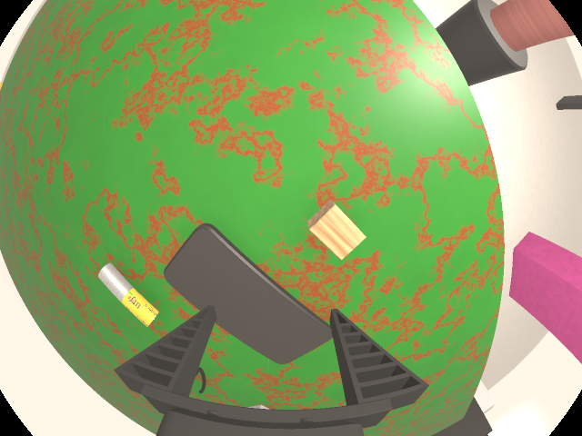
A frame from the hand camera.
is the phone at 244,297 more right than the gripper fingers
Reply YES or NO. NO
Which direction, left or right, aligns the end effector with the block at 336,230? right
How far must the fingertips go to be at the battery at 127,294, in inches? 5.5 inches
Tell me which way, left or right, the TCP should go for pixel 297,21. right
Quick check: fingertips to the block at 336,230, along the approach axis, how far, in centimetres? 1.2 centimetres
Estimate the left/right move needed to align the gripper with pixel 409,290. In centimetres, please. 11.4 centimetres right
